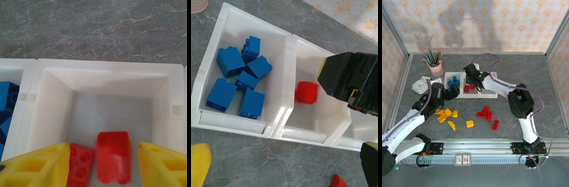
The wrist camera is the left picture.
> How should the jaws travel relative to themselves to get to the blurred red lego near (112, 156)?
Right: 0.8 cm; down: 4.0 cm; forward: 3.0 cm.
